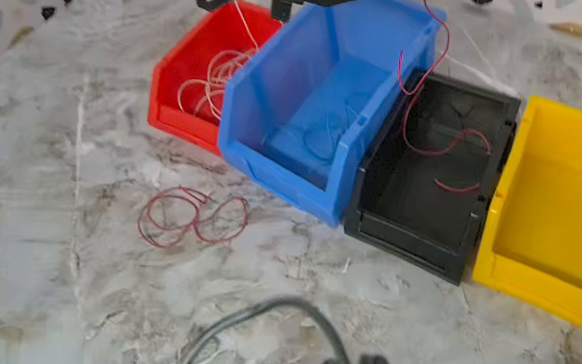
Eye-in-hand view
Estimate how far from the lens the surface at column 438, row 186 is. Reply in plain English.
537mm, roughly.
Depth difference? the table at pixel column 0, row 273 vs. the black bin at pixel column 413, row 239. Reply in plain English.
About 117mm further away.
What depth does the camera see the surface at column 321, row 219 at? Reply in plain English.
About 521mm from the camera.
